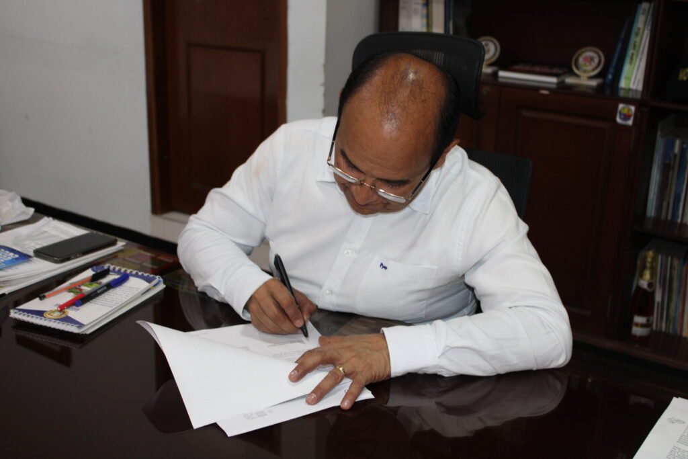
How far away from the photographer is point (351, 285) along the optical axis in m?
1.61

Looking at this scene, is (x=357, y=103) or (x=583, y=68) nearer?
(x=357, y=103)

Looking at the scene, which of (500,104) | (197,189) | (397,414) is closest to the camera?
(397,414)

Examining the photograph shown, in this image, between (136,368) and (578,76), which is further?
(578,76)

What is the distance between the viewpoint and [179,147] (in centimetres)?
390

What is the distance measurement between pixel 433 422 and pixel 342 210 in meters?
0.64

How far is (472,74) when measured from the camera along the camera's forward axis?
1.51 m

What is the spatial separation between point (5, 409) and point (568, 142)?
228 centimetres

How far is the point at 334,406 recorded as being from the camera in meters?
1.16

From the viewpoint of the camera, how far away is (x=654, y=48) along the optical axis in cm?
251

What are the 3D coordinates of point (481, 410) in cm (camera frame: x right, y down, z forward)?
(24, 31, 119)

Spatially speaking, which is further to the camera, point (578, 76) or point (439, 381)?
point (578, 76)

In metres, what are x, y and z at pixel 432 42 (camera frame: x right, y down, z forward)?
(0.20, -0.42, 1.56)

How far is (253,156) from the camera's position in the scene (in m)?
1.74

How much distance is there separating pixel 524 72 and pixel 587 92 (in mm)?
303

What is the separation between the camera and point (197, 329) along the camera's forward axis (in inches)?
54.6

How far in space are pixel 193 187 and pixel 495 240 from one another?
2.70 metres

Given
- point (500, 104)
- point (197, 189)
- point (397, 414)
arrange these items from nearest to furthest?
1. point (397, 414)
2. point (500, 104)
3. point (197, 189)

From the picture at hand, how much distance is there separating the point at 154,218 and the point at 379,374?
294 centimetres

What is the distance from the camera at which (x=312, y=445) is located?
1.07 m

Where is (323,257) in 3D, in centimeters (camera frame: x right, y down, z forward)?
(-5, 7, 168)

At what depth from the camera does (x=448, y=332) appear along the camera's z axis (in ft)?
4.32

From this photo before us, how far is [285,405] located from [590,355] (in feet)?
7.12
